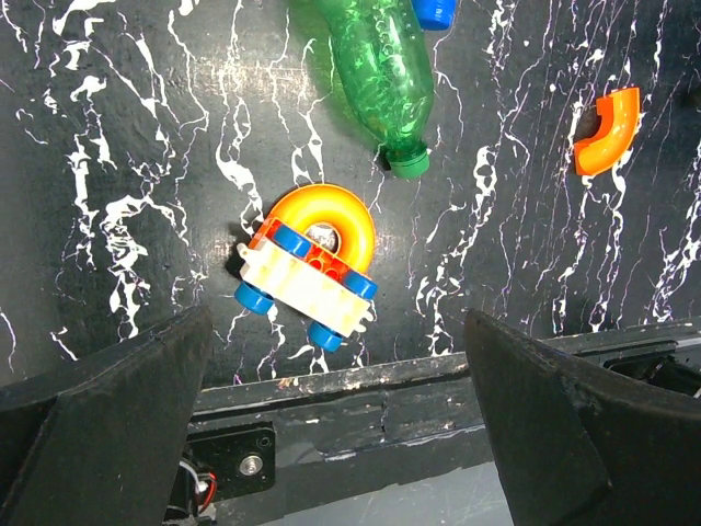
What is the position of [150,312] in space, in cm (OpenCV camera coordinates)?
(-14.3, 3.4, 31.8)

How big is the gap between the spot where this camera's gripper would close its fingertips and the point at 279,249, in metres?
0.153

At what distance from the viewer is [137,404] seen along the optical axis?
9.5cm

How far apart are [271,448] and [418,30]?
0.355m

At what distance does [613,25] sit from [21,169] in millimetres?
490

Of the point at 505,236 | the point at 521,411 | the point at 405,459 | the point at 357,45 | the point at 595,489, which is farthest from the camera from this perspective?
the point at 405,459

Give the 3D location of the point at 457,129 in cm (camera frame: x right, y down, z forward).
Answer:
(9.7, -11.5, 36.1)

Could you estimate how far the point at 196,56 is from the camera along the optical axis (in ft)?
0.920

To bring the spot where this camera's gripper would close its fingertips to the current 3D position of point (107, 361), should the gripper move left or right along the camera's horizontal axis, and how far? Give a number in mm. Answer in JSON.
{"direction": "left", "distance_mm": 49}

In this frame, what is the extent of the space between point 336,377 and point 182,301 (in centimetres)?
15.6

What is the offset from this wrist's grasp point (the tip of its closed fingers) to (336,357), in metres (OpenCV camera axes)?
(-0.003, 0.064, 0.236)

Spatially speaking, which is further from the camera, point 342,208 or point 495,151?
point 495,151

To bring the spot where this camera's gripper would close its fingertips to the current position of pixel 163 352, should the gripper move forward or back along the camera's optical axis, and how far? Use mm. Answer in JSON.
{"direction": "back", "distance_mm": 40}

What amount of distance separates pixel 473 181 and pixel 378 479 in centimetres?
31.5

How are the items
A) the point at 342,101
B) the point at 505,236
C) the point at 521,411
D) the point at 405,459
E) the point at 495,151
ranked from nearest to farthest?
the point at 521,411
the point at 342,101
the point at 495,151
the point at 505,236
the point at 405,459

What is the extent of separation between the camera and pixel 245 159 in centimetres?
31.0

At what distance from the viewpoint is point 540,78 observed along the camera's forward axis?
1.230 ft

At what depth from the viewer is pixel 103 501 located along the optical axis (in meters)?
0.082

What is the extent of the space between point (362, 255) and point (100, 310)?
7.78 inches

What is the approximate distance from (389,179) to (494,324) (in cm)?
24.5

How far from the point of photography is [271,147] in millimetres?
313

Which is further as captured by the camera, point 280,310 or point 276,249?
point 280,310

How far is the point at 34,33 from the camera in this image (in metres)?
0.249

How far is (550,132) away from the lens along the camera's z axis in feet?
1.294

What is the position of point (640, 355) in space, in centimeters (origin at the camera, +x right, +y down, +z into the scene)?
(38.0, 11.4, 54.0)

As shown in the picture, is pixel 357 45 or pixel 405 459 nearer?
pixel 357 45

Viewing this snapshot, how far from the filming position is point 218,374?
1.151 feet
